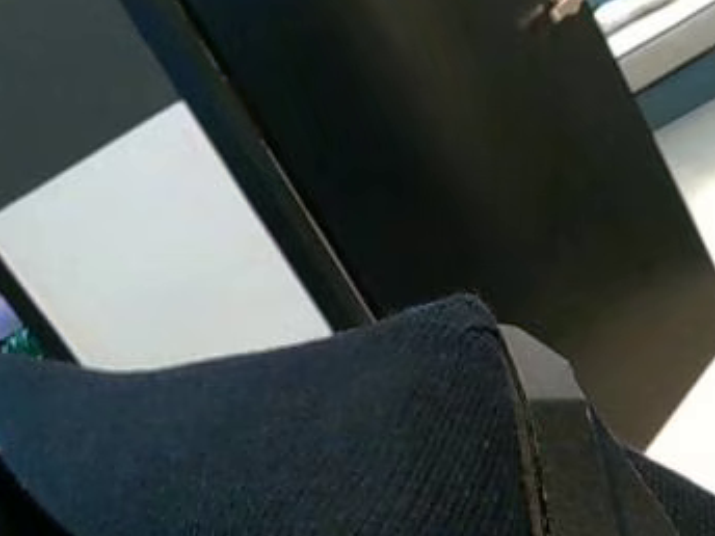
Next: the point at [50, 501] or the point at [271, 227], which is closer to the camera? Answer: the point at [50, 501]
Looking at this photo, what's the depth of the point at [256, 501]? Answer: 7.7 cm
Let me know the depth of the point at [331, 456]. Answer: 7.6 cm
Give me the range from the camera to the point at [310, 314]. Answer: 108.9 cm
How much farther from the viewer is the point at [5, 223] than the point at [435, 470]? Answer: 96.4 cm
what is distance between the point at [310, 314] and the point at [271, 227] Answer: 12.3 cm
